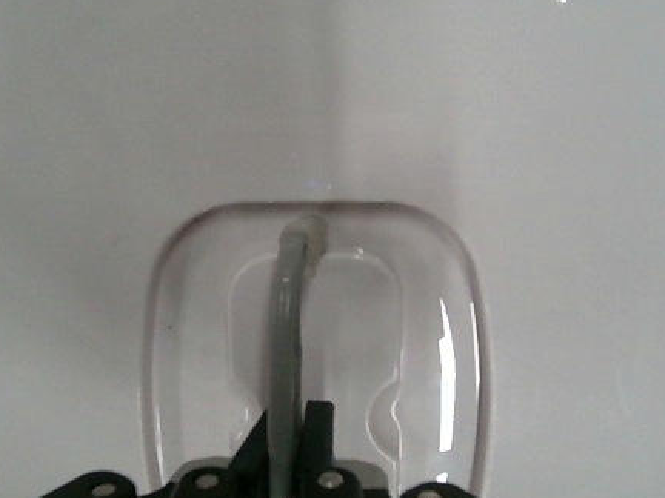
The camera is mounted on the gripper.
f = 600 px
Give the depth of the thin translucent handle @ (288, 318) relative to the camera.
(A) 561 millimetres (B) 155 millimetres (C) 295 millimetres (D) 81 millimetres
=> (B)
Find the distance between the point at (642, 151) and the camera.
(A) 79 millimetres (B) 163 millimetres
=> (B)
Estimate the distance from the camera to the point at (431, 368).
(A) 176 millimetres (B) 84 millimetres
=> (A)
Say how far the point at (642, 151) is from the thin translucent handle @ (288, 318).
(A) 822 millimetres (B) 417 millimetres (C) 107 millimetres (D) 211 millimetres
=> (C)
Camera distance of the point at (103, 351)?
(A) 175 millimetres (B) 350 millimetres
=> (A)
What's the z-distance of the point at (594, 42) from the camera?
(A) 270 millimetres (B) 92 millimetres (C) 158 millimetres
=> (C)
